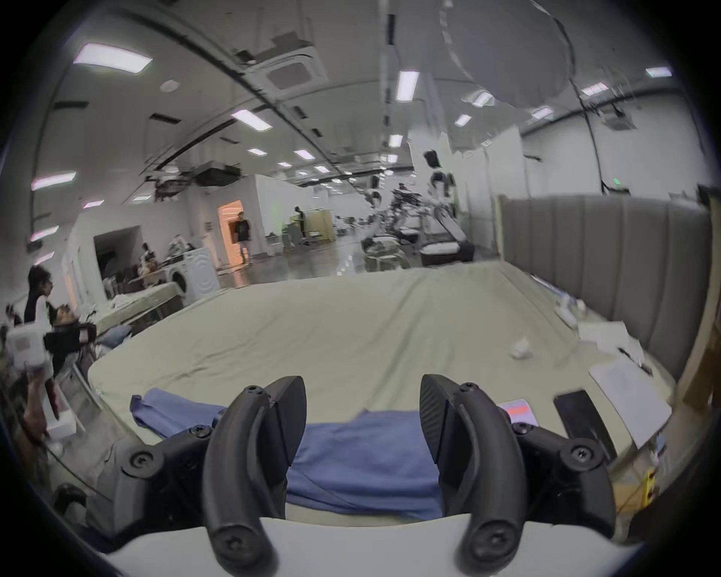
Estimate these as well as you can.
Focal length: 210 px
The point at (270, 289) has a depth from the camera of 1175 millimeters.
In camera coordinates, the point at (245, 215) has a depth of 6780 millimeters.
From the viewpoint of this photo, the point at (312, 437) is 272 millimeters away.
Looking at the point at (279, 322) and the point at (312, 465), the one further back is the point at (279, 322).
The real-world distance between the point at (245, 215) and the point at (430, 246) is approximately 6937 millimeters.
